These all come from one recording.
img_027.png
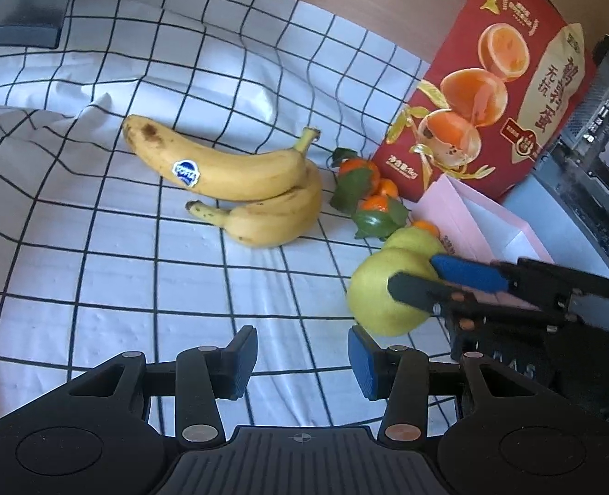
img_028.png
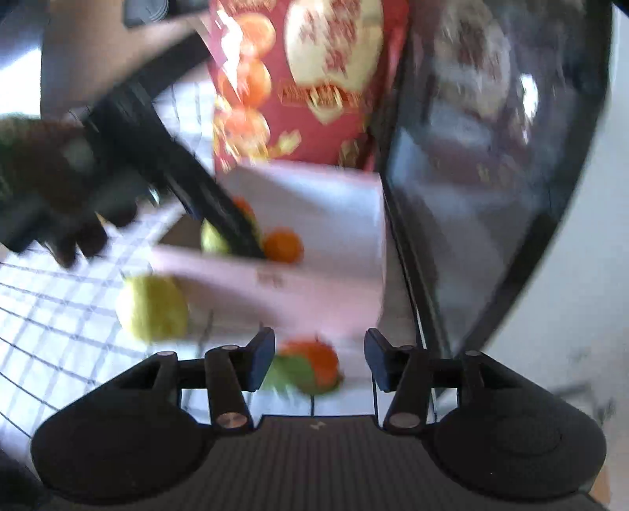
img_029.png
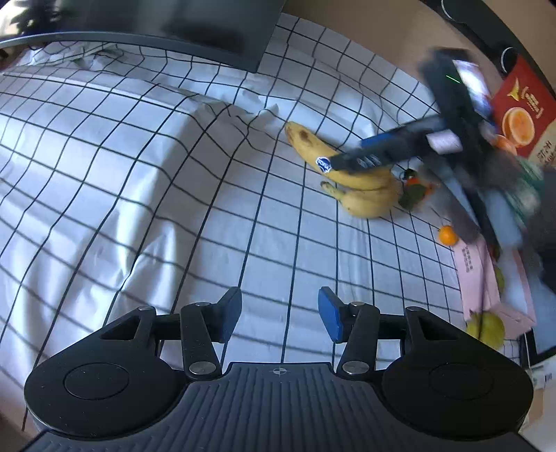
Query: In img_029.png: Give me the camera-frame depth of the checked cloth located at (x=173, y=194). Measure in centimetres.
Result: 23.2 centimetres
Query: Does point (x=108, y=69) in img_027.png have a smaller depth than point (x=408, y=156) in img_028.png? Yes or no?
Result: Yes
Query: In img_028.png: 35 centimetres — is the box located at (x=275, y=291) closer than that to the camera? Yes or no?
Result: Yes
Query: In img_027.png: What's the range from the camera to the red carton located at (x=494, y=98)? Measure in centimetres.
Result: 33.9 centimetres
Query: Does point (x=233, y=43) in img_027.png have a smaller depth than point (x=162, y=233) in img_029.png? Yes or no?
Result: No
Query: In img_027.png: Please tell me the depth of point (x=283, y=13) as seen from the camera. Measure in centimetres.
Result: 32.2 centimetres
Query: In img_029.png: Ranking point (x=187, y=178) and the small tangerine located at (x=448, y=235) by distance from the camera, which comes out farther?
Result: The small tangerine located at (x=448, y=235)
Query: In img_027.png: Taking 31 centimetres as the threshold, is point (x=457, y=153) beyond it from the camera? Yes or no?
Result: Yes
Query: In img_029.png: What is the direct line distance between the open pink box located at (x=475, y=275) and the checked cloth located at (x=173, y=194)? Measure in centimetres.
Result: 42.0 centimetres
